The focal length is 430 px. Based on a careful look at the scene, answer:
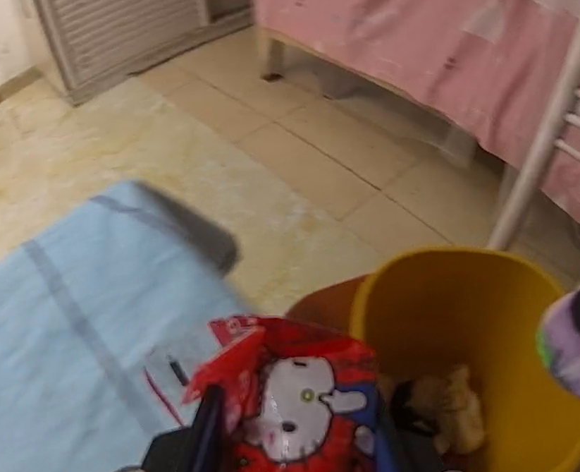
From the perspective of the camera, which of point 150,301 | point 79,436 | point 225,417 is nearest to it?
point 225,417

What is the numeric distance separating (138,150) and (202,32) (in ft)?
2.877

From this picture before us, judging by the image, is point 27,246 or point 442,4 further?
point 442,4

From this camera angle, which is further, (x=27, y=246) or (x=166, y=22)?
(x=166, y=22)

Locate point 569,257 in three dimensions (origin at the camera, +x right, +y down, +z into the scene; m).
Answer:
(0.863, 0.037, 1.149)

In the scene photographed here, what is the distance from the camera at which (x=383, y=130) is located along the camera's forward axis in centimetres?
153.9

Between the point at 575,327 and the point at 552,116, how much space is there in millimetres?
406

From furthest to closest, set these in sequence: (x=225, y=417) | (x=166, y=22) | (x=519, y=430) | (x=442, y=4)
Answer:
(x=166, y=22)
(x=442, y=4)
(x=519, y=430)
(x=225, y=417)

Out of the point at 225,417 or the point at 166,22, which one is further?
the point at 166,22

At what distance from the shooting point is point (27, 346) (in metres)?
0.209

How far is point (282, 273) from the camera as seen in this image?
115.7 centimetres

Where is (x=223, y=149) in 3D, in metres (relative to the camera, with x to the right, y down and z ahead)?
(-0.232, -0.304, 1.494)

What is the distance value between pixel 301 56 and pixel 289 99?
11.17 inches

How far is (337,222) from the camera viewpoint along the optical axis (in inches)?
49.82

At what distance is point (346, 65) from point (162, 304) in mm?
1343

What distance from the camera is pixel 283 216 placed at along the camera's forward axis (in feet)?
4.216

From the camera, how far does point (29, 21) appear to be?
153.1 cm

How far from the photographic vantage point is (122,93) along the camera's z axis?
1.796 m

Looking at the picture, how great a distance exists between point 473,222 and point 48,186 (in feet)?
4.824

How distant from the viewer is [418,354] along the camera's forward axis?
1.613ft

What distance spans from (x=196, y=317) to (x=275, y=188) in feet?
3.798

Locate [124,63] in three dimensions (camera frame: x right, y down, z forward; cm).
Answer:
(-76.7, -83.1, 183.6)

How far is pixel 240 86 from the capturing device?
1759 mm
